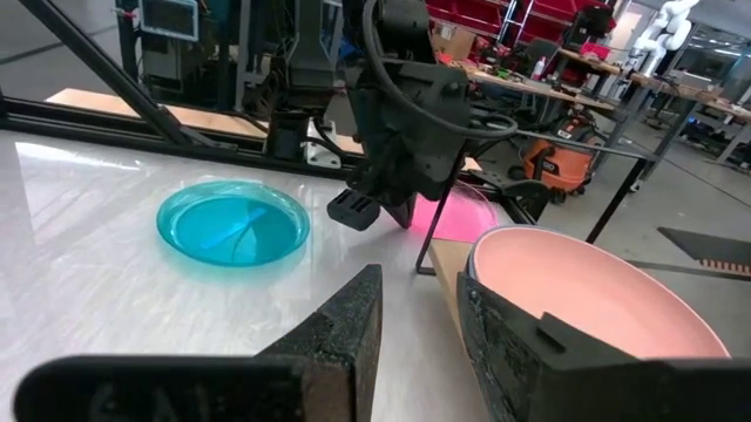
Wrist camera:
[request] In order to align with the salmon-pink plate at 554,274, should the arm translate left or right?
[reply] right
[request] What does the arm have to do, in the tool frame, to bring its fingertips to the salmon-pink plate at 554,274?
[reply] right by 17.4 centimeters, down by 14.4 centimeters, forward by 25.0 centimeters
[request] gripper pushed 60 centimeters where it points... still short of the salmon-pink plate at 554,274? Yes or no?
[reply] no
